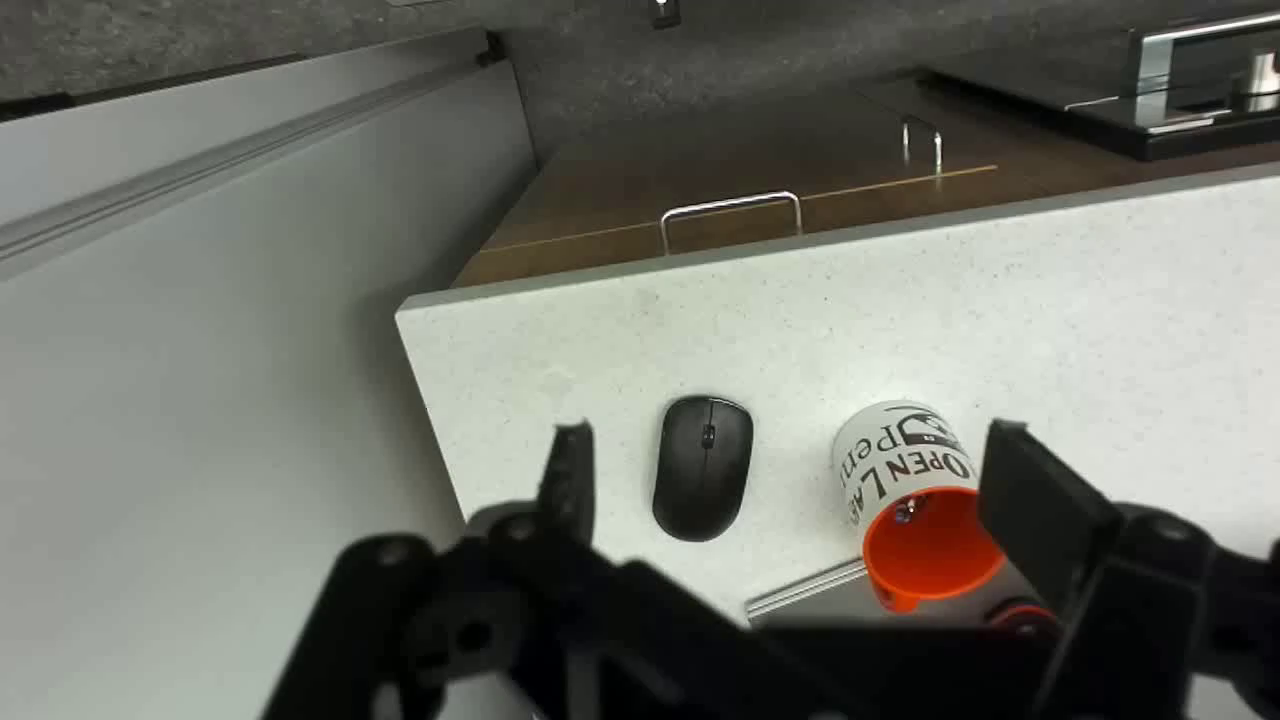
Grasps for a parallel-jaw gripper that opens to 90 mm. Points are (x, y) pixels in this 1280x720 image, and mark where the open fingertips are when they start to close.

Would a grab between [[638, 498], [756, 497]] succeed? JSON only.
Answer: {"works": true}

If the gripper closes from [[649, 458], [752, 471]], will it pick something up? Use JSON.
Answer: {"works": true}

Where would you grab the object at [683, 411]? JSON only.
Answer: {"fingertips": [[643, 458], [758, 473]]}

